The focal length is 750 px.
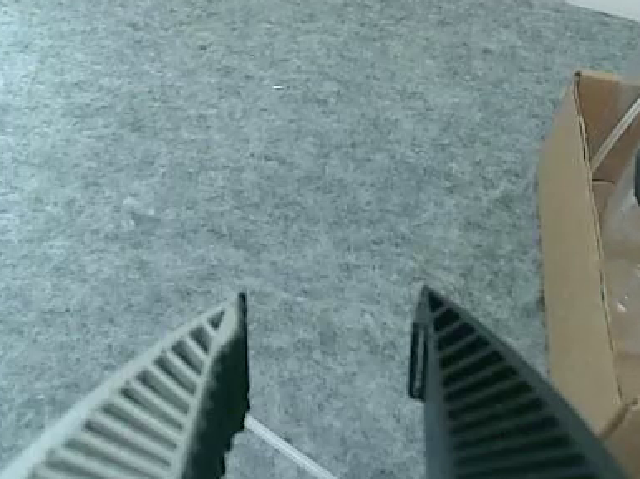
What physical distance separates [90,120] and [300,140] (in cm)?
10.7

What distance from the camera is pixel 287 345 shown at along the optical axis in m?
0.308

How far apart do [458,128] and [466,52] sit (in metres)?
0.071

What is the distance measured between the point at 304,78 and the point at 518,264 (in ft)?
0.530

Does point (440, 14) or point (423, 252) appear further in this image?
point (440, 14)

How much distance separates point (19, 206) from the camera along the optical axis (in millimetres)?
341

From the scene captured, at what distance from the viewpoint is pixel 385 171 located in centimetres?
38.2

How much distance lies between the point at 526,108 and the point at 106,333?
10.29 inches

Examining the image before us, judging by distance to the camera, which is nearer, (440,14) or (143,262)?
(143,262)

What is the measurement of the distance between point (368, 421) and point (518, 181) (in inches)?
6.43

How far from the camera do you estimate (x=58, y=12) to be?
1.402ft

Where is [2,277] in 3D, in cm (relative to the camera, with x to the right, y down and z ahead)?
(-13.2, 1.6, 31.5)

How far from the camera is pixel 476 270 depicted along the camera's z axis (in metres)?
0.343

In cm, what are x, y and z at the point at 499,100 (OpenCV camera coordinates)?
(10.4, -8.0, 42.5)

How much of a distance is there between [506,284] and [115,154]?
0.197 m

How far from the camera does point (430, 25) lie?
0.467 meters

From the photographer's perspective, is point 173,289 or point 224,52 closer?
point 173,289

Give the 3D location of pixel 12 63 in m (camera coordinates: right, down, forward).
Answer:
(-0.165, -0.094, 0.399)

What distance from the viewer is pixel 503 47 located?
45.8cm

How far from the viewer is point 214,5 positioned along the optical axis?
17.79 inches

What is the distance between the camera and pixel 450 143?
1.311 ft
